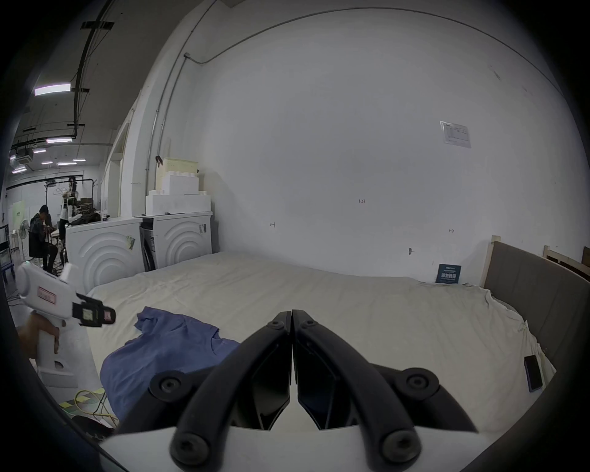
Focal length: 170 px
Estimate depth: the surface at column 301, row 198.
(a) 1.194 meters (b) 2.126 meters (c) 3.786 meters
(a) 1.194 meters
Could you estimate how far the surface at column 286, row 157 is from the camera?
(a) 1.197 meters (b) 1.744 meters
(a) 1.197 meters
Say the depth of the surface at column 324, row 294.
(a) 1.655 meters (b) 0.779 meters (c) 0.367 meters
(b) 0.779 meters
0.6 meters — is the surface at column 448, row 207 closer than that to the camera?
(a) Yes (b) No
(b) No
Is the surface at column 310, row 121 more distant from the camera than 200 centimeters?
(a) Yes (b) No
(b) No
